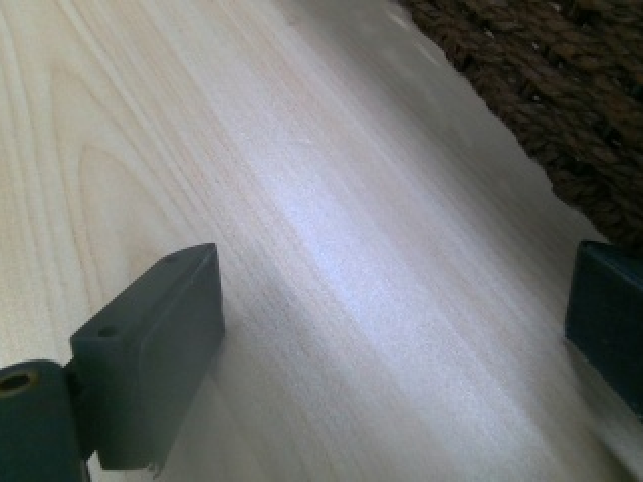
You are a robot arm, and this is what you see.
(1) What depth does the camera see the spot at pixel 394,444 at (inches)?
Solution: approx. 3.5 inches
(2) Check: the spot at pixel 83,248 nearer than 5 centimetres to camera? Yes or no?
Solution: no
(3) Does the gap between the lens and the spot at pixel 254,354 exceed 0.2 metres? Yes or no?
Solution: no
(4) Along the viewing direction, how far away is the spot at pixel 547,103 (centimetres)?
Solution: approx. 10.5 centimetres
